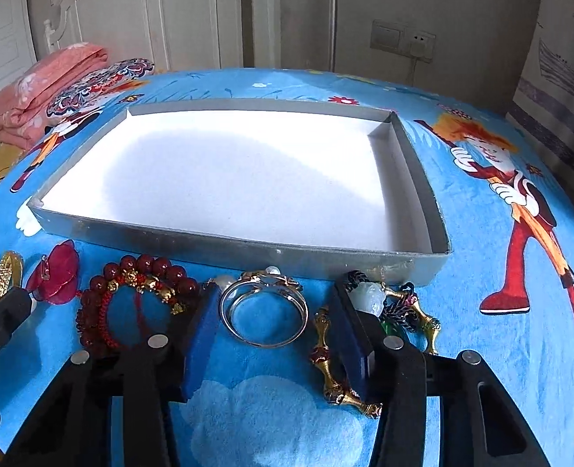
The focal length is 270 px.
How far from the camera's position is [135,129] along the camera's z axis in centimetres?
25.0

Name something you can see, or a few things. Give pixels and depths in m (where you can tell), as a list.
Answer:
- gold-linked bracelet (328, 374)
- jade charm (369, 296): 0.120 m
- silver ring bangle (264, 312)

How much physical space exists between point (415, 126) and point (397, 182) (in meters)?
0.145

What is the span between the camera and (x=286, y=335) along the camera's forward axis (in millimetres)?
129

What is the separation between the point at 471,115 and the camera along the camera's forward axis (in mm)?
350

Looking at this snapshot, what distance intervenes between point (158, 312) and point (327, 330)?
90mm

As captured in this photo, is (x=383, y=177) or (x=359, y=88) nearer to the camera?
(x=383, y=177)

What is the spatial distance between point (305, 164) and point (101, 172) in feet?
0.641

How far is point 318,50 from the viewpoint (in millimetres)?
667

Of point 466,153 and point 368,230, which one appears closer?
point 368,230

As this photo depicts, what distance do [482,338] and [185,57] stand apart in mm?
1059

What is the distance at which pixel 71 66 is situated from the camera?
68.6cm

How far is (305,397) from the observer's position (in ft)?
0.356

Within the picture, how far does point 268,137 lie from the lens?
24.1 centimetres

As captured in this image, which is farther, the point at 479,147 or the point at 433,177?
the point at 479,147

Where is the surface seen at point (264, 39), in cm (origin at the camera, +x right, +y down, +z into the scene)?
(-5.8, -55.8, 63.6)

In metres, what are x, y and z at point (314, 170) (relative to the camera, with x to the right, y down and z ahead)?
(0.022, -0.050, 0.212)

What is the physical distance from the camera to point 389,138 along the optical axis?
0.235 meters
